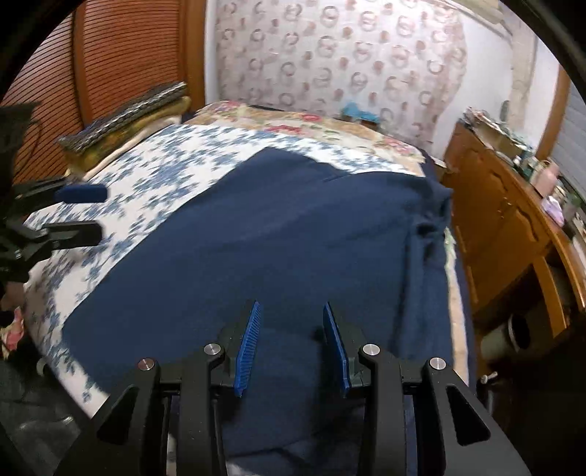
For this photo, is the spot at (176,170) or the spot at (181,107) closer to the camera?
The spot at (176,170).
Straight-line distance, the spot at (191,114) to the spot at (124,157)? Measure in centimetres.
Around 107.9 centimetres, point to point.
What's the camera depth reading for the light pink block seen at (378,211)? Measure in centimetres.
I can't spot any light pink block.
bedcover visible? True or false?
true
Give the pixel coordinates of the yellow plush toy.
This image doesn't seem to have a yellow plush toy in it.
